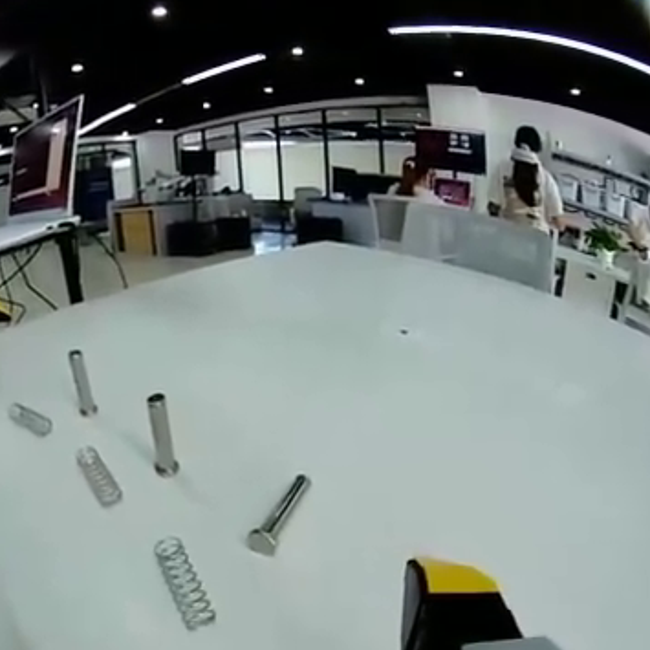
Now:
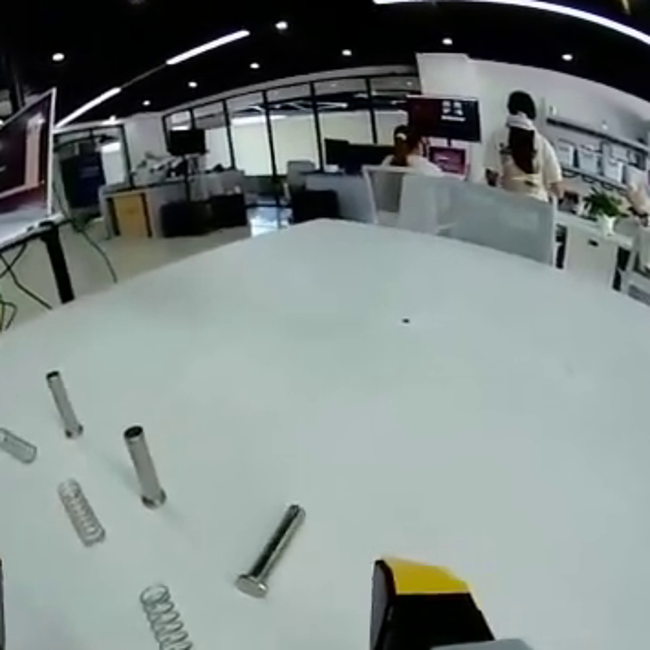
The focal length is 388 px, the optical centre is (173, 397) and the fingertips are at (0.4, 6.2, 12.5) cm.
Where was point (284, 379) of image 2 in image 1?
[290, 374]
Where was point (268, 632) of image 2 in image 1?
[277, 588]
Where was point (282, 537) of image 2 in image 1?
[290, 500]
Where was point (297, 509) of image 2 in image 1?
[303, 479]
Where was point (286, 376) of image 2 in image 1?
[292, 371]
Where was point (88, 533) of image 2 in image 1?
[106, 495]
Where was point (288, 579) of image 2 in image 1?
[295, 539]
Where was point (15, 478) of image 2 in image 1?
[30, 448]
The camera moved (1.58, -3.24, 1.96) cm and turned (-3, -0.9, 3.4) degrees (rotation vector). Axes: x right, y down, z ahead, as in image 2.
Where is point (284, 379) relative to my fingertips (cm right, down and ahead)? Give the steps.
Same point in image 1: (290, 374)
Lens distortion: small
Without the rotation = (290, 374) rotated by (3, 0.9, -3.4) degrees = (295, 346)
Disparity in y = 346 - 379 = -33 px
Pixels from centre = 346 - 397 = -51 px
Depth = (focal length · move down - pixels from centre · move ahead) / disparity = (388 · (-3.24) - (-51) · 1.96) / (-33) = (-1257.12 - (-99.96)) / (-33) = -1157.16 / (-33) = 35.1 cm
Right of the camera ≈ 10.3 cm
Down from the camera ≈ -1.6 cm
From the fingertips = (right, down, depth) - fingertips = (10.3, -1.6, 35.1) - (0.4, 6.2, 12.5) = (9.9, -7.8, 22.6) cm
Would the fingertips close on that exact spot? no
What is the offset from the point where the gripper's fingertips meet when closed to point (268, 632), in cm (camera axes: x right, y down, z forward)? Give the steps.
Same point in image 1: (277, 588)
Lens distortion: too large to triangulate
Depth ≈ 16.1 cm
Right of the camera ≈ 4.6 cm
Down from the camera ≈ 11.5 cm
From the fingertips = (right, down, depth) - fingertips = (4.6, 11.5, 16.1) - (0.4, 6.2, 12.5) = (4.2, 5.3, 3.6) cm
Would the fingertips close on that exact spot? no
